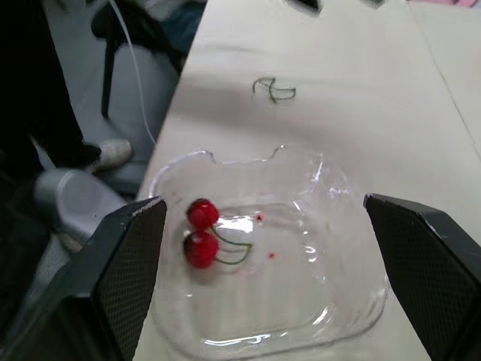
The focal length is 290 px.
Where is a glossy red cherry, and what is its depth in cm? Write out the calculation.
Pixel: (203, 213)
Opposite edges: (194, 201), (211, 227)
Span in pixels = √((211 - 194)² + (227 - 201)²) = 31 px
Actual span ≈ 2.8 cm
Depth = focal length · actual span / span in pixels = 290 · 2.8 / 31 = 26.2 cm
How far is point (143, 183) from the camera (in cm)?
30.2
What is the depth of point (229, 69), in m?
0.42
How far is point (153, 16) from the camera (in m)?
0.89
